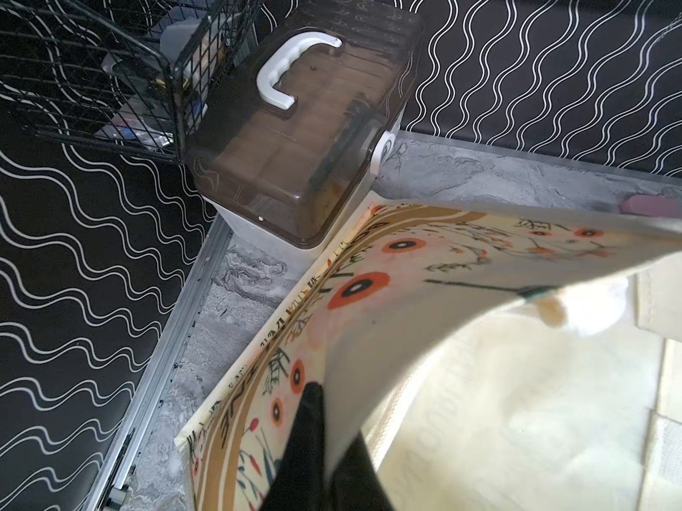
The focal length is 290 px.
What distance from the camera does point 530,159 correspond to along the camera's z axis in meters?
0.562

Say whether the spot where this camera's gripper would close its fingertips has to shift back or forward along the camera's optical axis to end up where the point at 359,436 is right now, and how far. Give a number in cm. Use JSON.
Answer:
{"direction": "back", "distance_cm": 2.8}

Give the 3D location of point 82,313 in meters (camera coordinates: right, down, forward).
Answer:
(-0.285, 0.060, 0.305)

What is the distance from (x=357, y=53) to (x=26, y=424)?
0.516 m

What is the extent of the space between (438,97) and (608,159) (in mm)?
347

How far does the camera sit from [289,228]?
306mm

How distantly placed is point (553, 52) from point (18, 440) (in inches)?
30.98

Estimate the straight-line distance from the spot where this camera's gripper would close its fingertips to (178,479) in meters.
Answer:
0.384

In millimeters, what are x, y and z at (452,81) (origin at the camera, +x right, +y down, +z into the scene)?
(194, -285, 493)

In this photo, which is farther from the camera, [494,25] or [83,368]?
[494,25]

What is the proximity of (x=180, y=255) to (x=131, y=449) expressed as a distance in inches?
10.00

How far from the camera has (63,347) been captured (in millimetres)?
292

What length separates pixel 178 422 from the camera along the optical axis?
1.232ft

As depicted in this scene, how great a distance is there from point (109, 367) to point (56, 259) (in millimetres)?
165

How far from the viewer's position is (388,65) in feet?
1.126

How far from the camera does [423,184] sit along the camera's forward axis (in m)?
0.529

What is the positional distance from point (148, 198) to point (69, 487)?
336mm

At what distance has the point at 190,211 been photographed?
462 millimetres

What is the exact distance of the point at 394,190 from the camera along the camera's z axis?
52.2cm

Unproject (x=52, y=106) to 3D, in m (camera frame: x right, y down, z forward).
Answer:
(-0.241, -0.116, 0.222)

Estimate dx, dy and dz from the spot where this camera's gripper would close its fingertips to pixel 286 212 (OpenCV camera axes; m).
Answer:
(-0.051, -0.087, 0.184)

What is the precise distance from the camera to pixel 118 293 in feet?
1.145

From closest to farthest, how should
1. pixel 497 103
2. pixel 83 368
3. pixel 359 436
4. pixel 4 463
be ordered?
pixel 359 436
pixel 4 463
pixel 83 368
pixel 497 103

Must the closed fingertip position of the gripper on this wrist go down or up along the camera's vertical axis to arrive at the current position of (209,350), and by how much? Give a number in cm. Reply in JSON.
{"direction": "down", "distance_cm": 8.1}

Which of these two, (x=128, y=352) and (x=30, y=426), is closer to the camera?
(x=30, y=426)

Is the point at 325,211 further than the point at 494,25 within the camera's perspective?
No

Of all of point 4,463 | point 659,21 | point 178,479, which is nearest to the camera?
point 4,463
